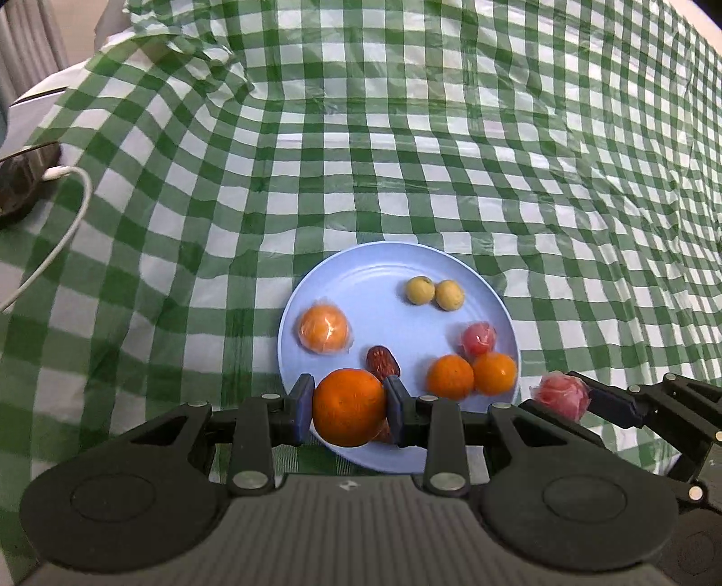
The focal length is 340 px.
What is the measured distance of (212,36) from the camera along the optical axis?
0.34 m

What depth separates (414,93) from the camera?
0.42 meters

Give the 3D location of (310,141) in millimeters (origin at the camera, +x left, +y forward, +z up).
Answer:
(52, 397, 206)

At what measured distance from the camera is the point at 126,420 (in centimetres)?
17.7

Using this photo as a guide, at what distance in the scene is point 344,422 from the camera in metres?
0.12

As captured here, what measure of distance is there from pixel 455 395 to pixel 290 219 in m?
0.23

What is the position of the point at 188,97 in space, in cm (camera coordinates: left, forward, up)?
(19.0, 30.5, 23.7)

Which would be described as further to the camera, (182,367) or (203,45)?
(203,45)

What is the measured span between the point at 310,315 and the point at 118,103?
10.92 inches

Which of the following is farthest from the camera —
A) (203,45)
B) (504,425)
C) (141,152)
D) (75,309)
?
(203,45)

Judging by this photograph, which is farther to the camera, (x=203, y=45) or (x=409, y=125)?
(x=409, y=125)

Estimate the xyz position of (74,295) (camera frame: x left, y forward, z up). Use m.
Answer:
(0.181, 0.164, 0.003)

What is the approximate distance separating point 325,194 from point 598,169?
46.7 centimetres

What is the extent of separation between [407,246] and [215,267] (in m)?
0.17

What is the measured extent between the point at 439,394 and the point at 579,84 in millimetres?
589

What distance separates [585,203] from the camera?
38.8cm

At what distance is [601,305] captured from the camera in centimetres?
30.8

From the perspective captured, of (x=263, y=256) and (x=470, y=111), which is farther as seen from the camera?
(x=470, y=111)

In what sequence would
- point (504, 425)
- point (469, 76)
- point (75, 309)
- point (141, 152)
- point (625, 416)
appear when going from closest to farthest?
point (504, 425), point (625, 416), point (75, 309), point (141, 152), point (469, 76)

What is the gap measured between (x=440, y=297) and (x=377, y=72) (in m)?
0.35

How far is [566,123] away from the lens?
17.10 inches

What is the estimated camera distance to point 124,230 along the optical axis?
8.63 inches

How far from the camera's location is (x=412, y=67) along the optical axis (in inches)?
15.83
